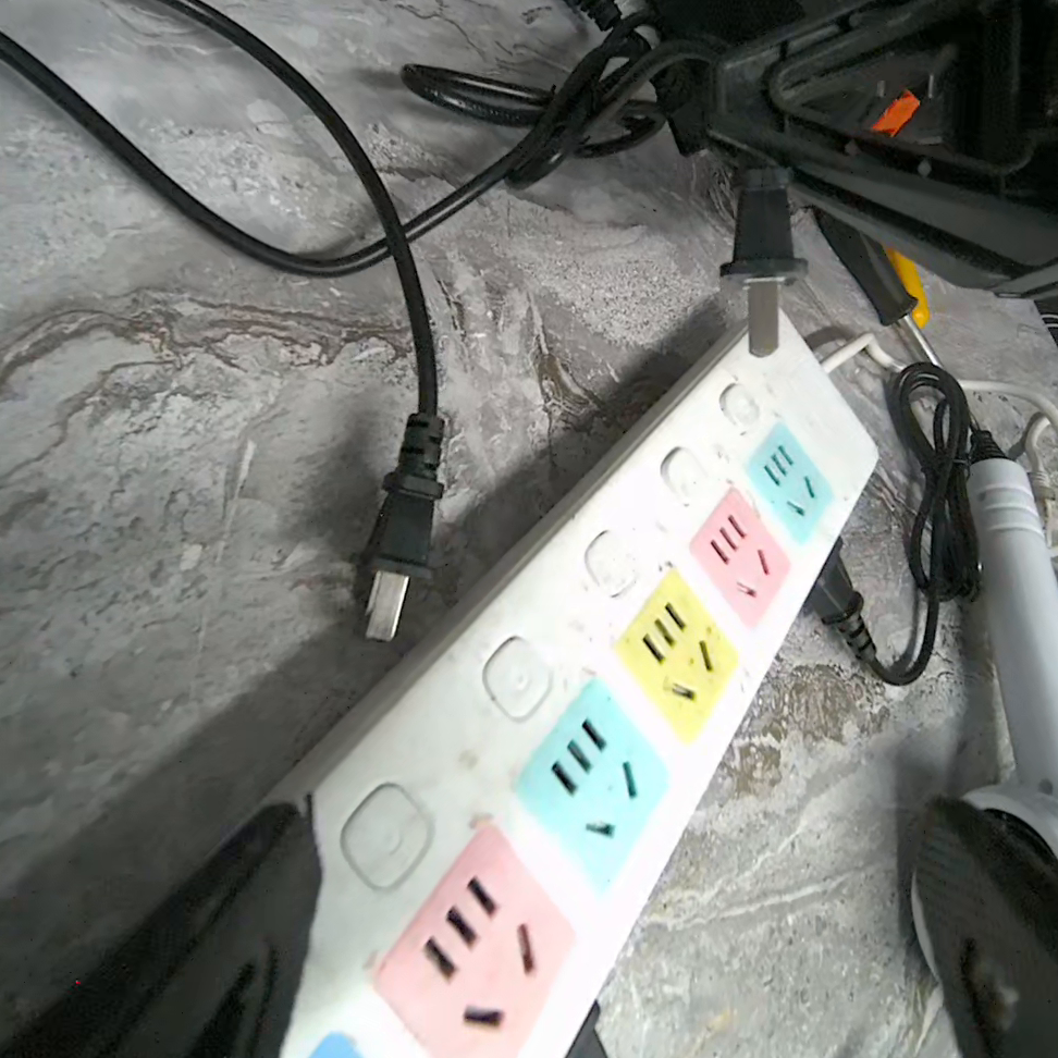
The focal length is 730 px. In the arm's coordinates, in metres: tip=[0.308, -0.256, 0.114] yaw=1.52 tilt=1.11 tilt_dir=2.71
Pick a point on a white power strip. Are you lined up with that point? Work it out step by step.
White power strip: at (503, 787)
Going straight down, the gripper lands at: (408, 856)
Offset right in the image ≈ 0.019 m
Offset up in the image ≈ 0.012 m
Image right, in the arm's axes = (cos(yaw), sin(yaw)) = (cos(1.52), sin(1.52)) = (0.051, 0.999)
Image up, in the arm's axes = (-sin(yaw), cos(yaw)) = (-0.999, 0.051)
Move = offset right · image right + offset up · image up = 0.019 · (0.051, 0.999) + 0.012 · (-0.999, 0.051) = (-0.011, 0.020) m
New position = tip + move = (0.308, -0.256) + (-0.011, 0.020) = (0.297, -0.236) m
Length of the move = √((-0.011)² + 0.020²) = 0.023 m
Lined up (within 0.02 m)? 0.023 ≥ 0.02, so no
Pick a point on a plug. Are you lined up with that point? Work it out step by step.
Plug: at (402, 538)
Going straight down, the gripper lands at: (408, 856)
Offset right in the image ≈ -0.008 m
Offset up in the image ≈ 0.064 m
Image right, in the arm's axes = (cos(yaw), sin(yaw)) = (cos(1.52), sin(1.52)) = (0.051, 0.999)
Image up, in the arm's axes = (-sin(yaw), cos(yaw)) = (-0.999, 0.051)
Move = offset right · image right + offset up · image up = -0.008 · (0.051, 0.999) + 0.064 · (-0.999, 0.051) = (-0.064, -0.005) m
New position = tip + move = (0.308, -0.256) + (-0.064, -0.005) = (0.244, -0.261) m
Length of the move = √((-0.064)² + (-0.005)²) = 0.064 m
Lined up (within 0.02 m)? 0.064 ≥ 0.02, so no
